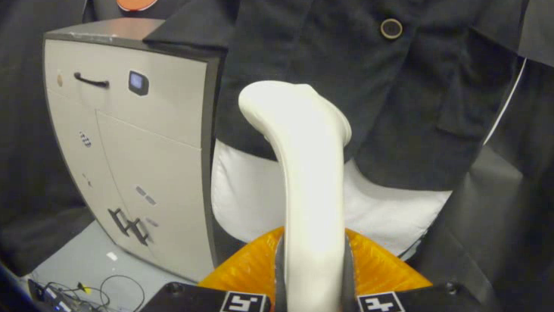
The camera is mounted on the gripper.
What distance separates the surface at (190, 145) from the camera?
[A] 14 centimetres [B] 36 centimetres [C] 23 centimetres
[B]
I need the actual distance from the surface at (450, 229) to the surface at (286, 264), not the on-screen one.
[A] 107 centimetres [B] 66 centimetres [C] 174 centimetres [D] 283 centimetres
[A]
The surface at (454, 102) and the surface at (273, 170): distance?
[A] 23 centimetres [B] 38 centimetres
[A]
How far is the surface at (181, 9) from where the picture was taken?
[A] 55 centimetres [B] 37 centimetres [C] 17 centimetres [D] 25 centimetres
[D]
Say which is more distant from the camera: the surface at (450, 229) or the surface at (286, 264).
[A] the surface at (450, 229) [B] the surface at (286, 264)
[A]
